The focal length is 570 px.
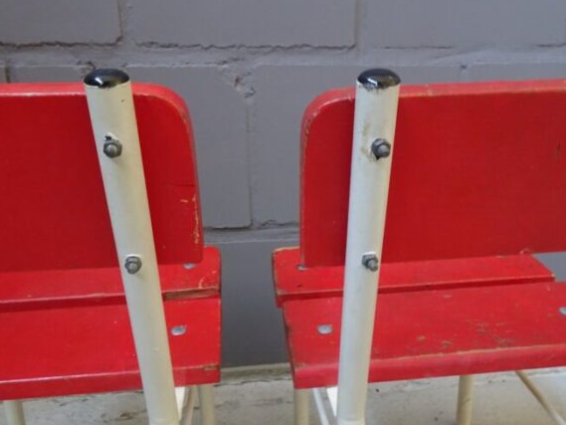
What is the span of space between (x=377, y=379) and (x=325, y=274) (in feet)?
0.79

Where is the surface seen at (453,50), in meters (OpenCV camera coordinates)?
(0.35, -0.34, 1.19)

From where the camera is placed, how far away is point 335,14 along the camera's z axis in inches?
44.4

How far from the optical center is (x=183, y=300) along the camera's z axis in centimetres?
83

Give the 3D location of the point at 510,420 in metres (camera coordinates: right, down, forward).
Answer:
(0.50, 0.46, 1.24)

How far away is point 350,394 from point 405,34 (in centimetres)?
80

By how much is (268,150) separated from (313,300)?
0.46 m

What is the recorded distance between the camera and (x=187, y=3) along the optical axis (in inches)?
42.8

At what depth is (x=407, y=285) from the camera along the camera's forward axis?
34.0 inches

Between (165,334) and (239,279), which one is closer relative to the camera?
(165,334)

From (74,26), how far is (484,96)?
879mm

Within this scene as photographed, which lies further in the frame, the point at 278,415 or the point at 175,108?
the point at 278,415

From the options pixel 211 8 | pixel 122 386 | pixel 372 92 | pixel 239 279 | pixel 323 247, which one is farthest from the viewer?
pixel 239 279

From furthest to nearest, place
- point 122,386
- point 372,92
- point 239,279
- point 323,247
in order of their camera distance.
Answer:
point 239,279 → point 122,386 → point 323,247 → point 372,92

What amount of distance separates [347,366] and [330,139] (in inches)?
10.1

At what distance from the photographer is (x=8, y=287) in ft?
2.79

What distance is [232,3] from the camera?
3.60 ft

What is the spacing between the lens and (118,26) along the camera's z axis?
109cm

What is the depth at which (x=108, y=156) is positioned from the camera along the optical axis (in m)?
0.45

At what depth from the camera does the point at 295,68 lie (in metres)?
1.16

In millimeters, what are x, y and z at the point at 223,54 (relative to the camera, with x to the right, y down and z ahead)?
(-118, -312, 1136)

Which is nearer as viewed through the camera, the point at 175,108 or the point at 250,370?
the point at 175,108

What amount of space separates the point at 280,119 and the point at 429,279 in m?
0.49
